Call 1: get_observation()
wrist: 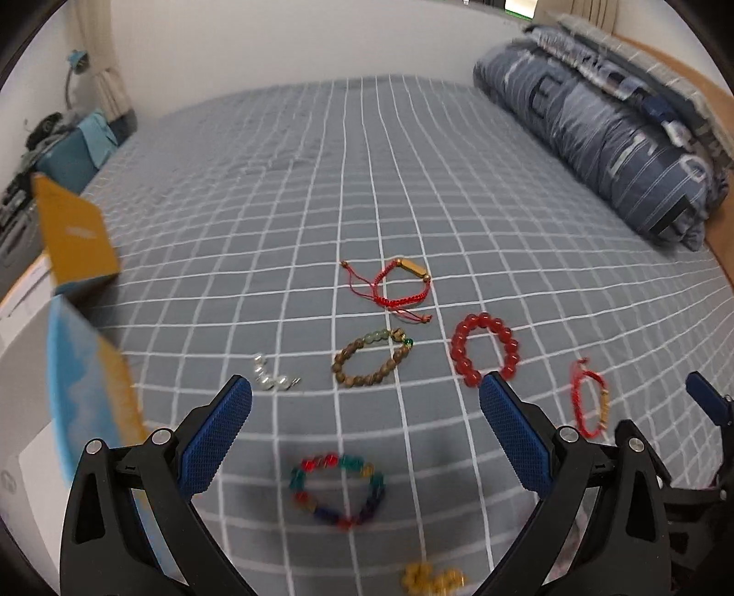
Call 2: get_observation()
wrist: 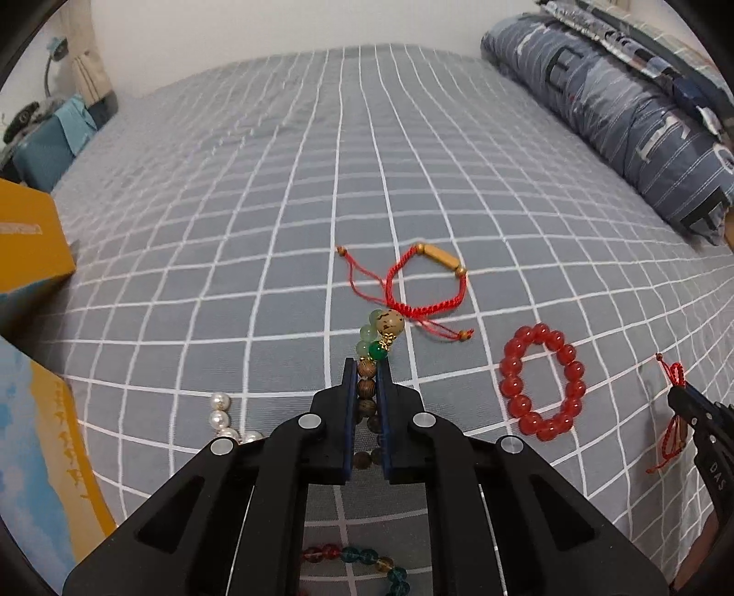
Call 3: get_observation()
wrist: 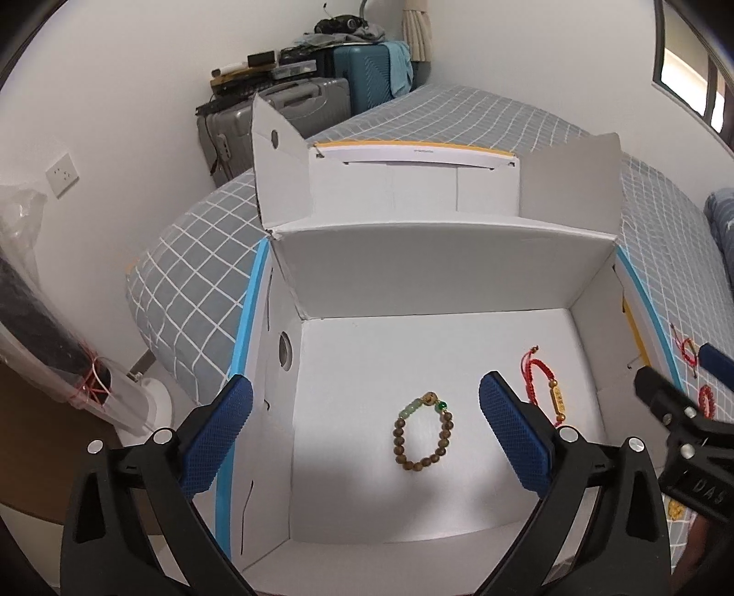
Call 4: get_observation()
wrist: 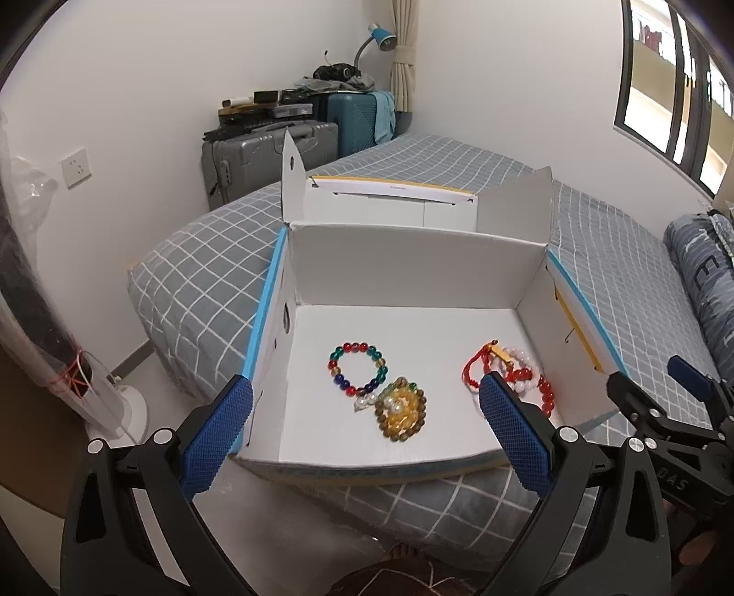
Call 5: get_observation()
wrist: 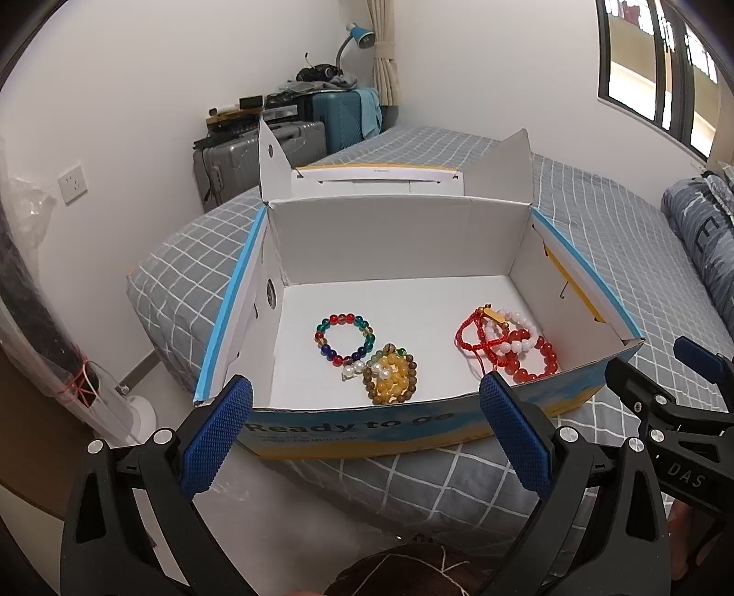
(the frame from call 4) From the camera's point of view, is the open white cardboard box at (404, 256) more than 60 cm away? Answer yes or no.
No.
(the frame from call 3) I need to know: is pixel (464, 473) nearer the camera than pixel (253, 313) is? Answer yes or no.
No.
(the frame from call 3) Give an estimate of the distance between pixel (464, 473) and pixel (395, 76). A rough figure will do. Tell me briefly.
Roughly 120 cm.
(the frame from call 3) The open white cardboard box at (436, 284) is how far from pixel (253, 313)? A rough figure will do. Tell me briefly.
I get 16 cm.
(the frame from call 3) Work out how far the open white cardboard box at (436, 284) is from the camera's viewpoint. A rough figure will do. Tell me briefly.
Maybe 25 cm.
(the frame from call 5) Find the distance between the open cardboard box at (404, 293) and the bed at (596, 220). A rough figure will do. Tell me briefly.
It comes to 80 cm.
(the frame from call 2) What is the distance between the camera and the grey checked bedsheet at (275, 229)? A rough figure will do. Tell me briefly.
That's 23 cm.
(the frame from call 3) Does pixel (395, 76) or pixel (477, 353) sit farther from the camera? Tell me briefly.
It would be pixel (395, 76).
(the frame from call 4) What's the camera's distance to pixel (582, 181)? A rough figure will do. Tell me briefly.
Roughly 91 cm.
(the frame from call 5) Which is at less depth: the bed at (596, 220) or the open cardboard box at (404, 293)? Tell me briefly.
That would be the open cardboard box.
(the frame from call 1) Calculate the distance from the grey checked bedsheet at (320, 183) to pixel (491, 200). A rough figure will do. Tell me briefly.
About 28 cm, straight-line.
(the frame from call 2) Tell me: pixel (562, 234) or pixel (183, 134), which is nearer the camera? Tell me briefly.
Going with pixel (562, 234).
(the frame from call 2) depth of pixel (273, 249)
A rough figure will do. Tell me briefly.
Looks like 22 cm.
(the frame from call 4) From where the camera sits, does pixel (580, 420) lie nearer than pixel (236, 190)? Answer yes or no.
Yes.
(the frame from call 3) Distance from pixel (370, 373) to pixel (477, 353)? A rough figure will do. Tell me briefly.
The distance is about 11 cm.
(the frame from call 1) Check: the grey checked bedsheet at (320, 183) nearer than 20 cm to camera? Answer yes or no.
No.
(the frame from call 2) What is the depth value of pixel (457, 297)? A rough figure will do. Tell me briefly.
Pixel (457, 297) sits about 18 cm away.
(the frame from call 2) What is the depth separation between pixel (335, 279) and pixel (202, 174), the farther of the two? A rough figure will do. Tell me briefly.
The gap is 11 cm.
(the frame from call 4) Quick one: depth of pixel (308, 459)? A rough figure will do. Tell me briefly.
23 cm from the camera.
